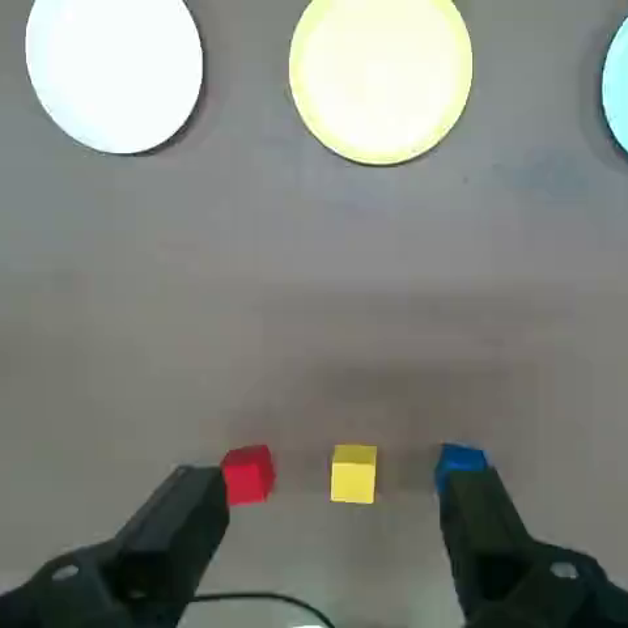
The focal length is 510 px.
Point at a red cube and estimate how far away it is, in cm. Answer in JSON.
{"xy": [246, 472], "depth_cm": 57.2}
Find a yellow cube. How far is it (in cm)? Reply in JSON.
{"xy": [353, 472], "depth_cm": 56.8}
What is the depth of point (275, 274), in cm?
57.3
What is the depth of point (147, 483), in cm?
63.8
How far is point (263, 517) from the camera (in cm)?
64.2
